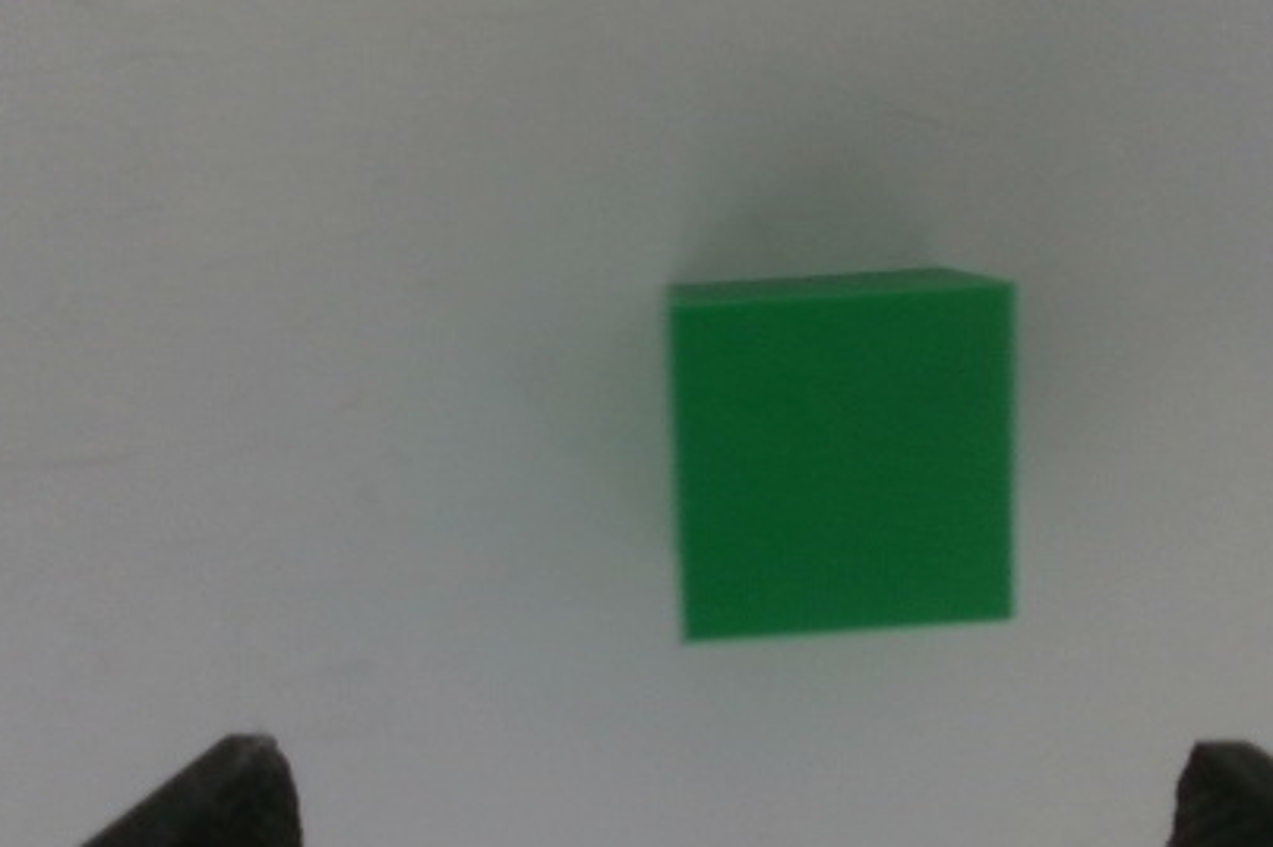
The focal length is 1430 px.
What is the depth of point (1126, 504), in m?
0.253
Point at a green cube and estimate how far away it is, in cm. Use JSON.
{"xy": [838, 368], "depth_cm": 19.8}
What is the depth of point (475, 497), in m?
0.251
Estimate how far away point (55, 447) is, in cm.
24.7
